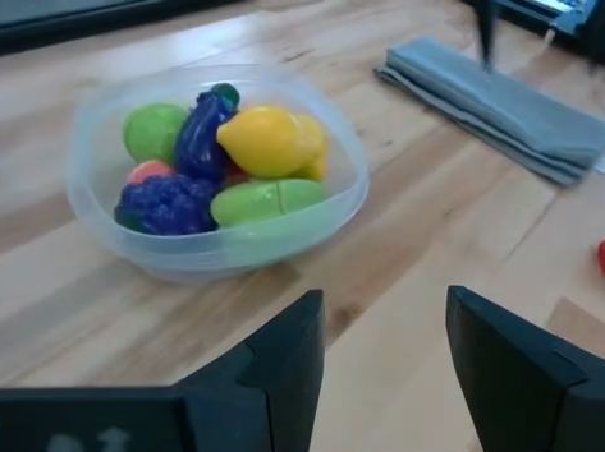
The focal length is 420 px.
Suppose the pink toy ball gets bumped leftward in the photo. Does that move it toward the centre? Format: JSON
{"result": "no"}
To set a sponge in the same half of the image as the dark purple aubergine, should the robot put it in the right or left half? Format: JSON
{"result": "left"}
